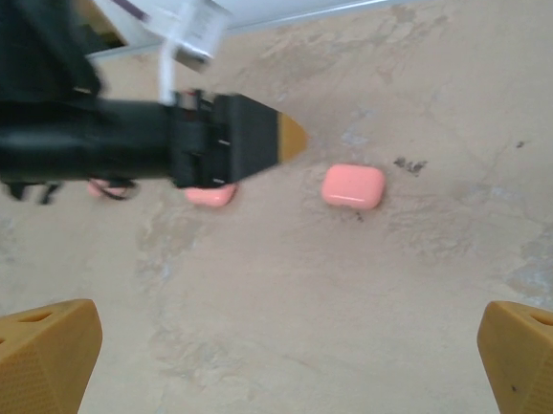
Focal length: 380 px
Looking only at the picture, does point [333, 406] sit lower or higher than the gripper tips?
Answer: In the picture, point [333, 406] appears lower than the gripper tips.
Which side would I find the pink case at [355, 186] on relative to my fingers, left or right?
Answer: In the photo, the pink case at [355, 186] is found to the right of the gripper.
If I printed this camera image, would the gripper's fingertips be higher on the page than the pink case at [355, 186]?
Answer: No.
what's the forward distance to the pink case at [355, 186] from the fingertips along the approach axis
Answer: Looking down the gripper's axis, the fingertips are behind the pink case at [355, 186] by 25.5cm.
